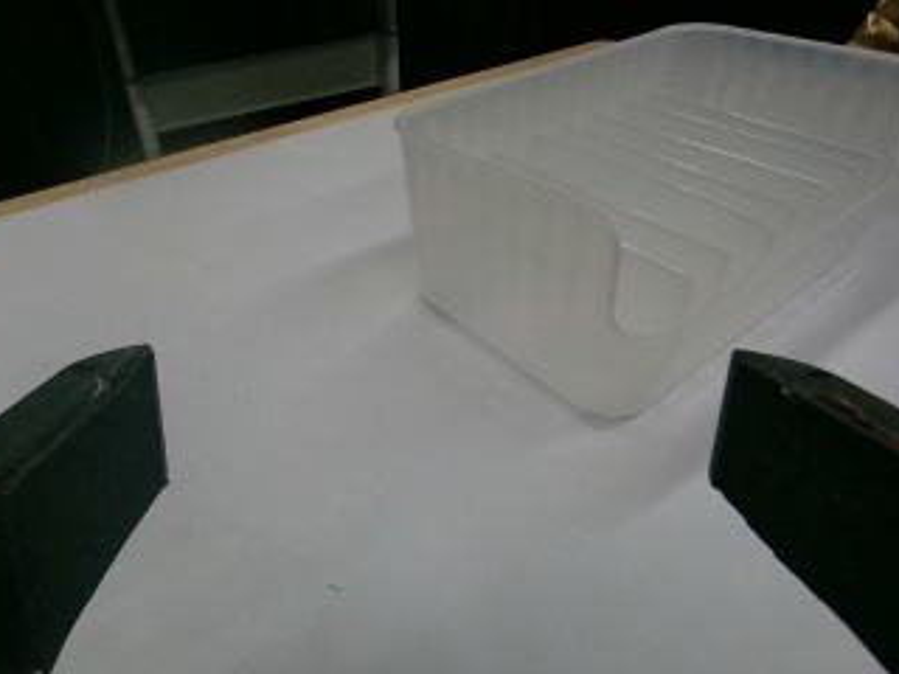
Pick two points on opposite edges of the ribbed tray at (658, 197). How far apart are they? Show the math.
Real size: about 24.9 cm
Edge pixels: (423, 292), (898, 144)
Size in the image = sqrt((898 - 423)^2 + (292 - 144)^2) = 498 px
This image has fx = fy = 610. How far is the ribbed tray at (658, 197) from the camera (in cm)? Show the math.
Distance from the camera = focal length * real size / size in the image = 610 * 24.9 / 498 = 30.5 cm
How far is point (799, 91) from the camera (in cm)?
32.4
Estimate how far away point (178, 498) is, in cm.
23.0
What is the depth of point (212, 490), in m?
0.233
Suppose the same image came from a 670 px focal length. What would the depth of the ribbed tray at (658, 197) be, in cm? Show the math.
Distance from the camera = focal length * real size / size in the image = 670 * 24.9 / 498 = 33.5 cm
